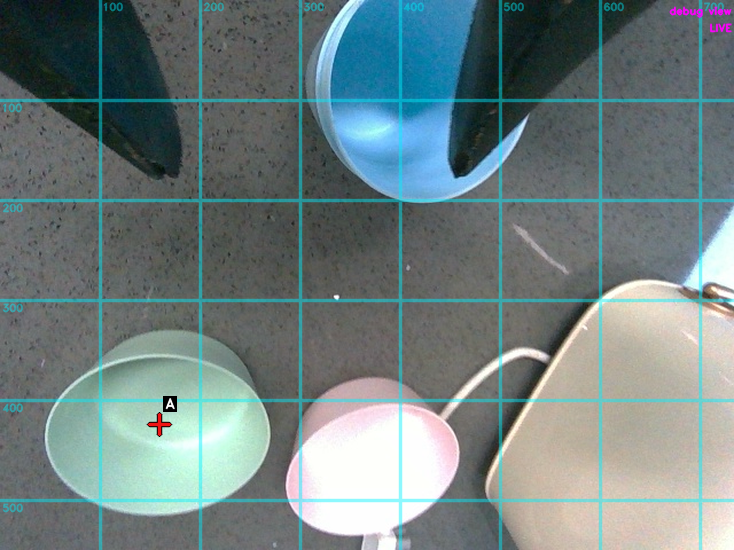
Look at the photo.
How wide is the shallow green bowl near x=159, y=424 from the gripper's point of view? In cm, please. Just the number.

11.5

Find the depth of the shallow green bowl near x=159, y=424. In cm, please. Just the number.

28.9

